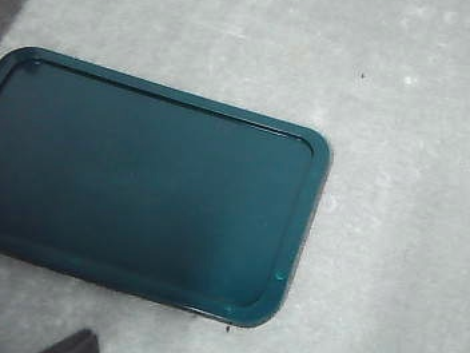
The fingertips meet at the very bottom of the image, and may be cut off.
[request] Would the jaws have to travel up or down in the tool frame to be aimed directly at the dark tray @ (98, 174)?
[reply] down
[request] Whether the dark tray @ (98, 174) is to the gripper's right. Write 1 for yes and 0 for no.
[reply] 0
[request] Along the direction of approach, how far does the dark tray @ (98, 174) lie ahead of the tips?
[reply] 31.3 cm
